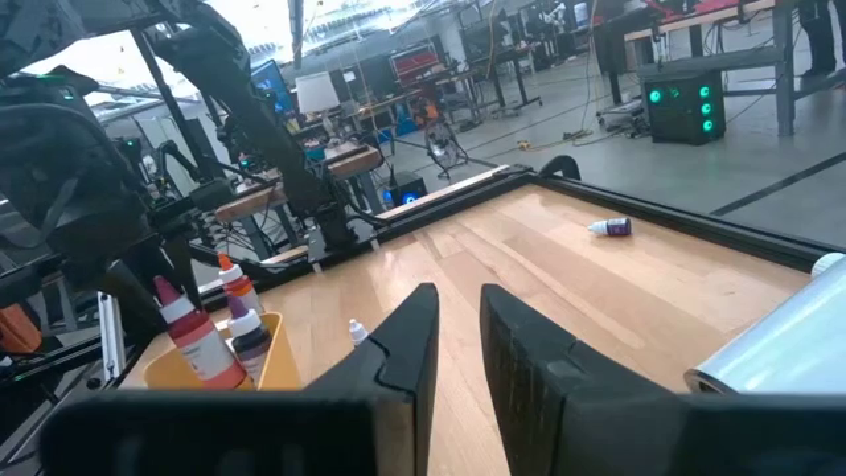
How far should the hand move laterally to line up with the cap at <245, 324>, in inches? Reply in plain English.
Roughly 6.5 in to the left.
How much up-down offset separates the cap at <245, 324> from the TCP's approach line in the tool frame, in inches? Reply in plain English.
Nudge it 5.8 in down.
Tell me whether the jaws would still fall short of the cap at <245, 324> once pushed 6.1 in along their axis. Reply YES or NO.
YES
